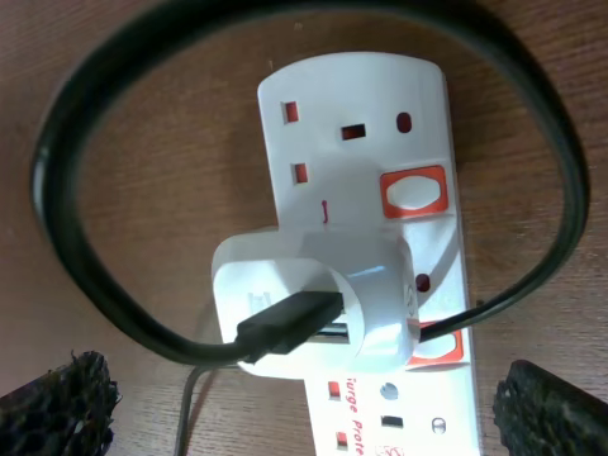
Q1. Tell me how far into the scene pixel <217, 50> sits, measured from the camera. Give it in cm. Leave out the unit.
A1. 18.7

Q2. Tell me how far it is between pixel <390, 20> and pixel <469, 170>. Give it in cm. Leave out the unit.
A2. 6.4

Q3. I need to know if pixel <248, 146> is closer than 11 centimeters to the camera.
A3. no

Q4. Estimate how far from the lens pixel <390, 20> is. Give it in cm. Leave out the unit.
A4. 15.5

